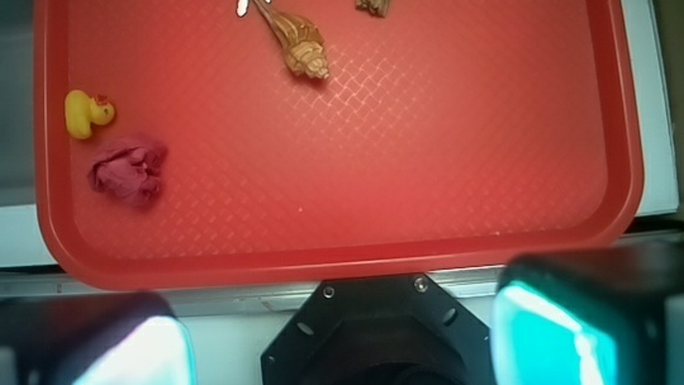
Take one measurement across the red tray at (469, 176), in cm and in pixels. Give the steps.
Physical span ≈ 40.0 cm
Opposite edges: (35, 82), (626, 46)
Span in pixels = √((626 − 35)² + (82 − 46)²) = 592 px
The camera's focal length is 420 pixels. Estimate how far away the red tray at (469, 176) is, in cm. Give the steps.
Distance = focal length × physical span ÷ span in pixels = 420 × 40.0 ÷ 592 = 28.4 cm
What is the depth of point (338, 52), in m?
0.284
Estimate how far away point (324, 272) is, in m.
0.266
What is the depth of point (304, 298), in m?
0.281
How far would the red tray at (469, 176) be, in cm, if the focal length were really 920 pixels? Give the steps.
Distance = focal length × physical span ÷ span in pixels = 920 × 40.0 ÷ 592 = 62.2 cm
